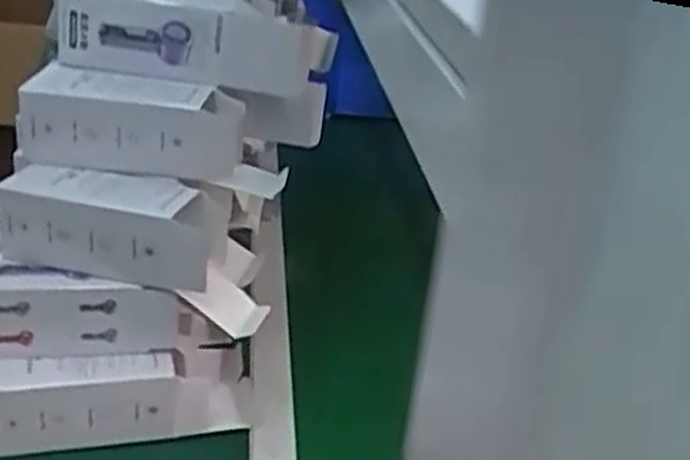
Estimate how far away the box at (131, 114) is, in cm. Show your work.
Edge pixels: (18, 108), (242, 137)
Physical span ≈ 20.7 cm
Span in the image = √((242 - 18)² + (137 - 108)²) = 226 px
Focal length ≈ 870 px
Distance from the camera = focal length × physical span / span in the image = 870 × 20.7 / 226 = 79.7 cm
